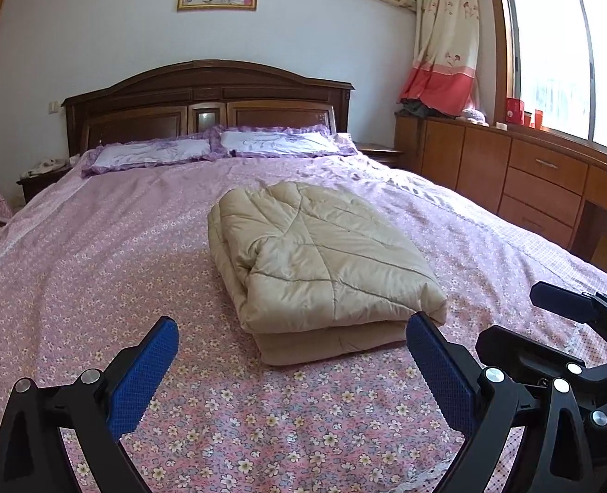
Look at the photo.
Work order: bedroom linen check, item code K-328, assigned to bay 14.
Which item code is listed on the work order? The item code listed is K-328.
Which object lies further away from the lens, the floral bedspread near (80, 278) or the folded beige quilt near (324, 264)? That's the floral bedspread.
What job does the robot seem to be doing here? It seems to be folding or handling bedding on a bed.
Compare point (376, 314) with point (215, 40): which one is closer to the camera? Point (376, 314) is nearer.
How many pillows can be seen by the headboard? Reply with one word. Two
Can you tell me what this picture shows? Gripper fingers with blue pads reach over a bed with a floral cover and a folded beige quilt, in a bedroom with a dark wooden headboard, wooden cabinets and a bright window.
